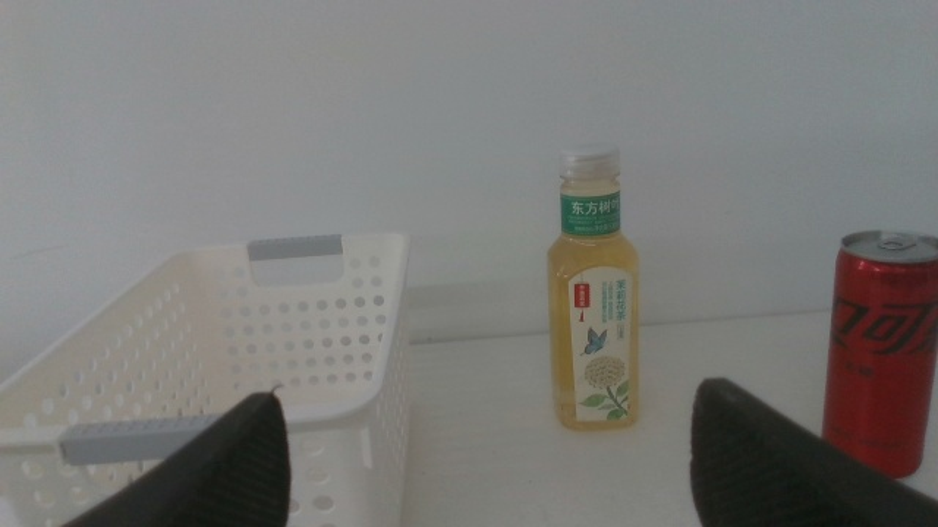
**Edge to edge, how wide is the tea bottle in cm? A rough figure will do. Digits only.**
6

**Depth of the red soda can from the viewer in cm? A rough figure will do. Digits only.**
38

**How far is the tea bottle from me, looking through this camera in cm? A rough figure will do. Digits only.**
44

